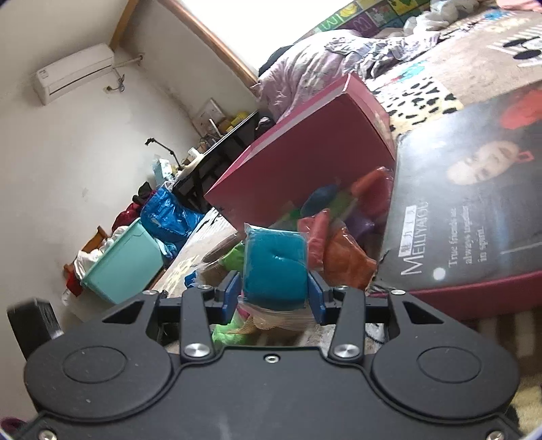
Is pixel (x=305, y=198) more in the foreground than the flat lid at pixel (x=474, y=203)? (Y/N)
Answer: N.
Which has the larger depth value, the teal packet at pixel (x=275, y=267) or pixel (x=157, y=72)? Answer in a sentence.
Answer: Pixel (x=157, y=72) lies farther out.
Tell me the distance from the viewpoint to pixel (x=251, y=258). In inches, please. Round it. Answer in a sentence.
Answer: It's 5 inches away.
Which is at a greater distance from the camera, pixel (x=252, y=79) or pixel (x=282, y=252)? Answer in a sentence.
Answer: That would be pixel (x=252, y=79).
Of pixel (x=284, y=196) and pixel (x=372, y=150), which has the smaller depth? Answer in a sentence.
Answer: That's pixel (x=372, y=150).
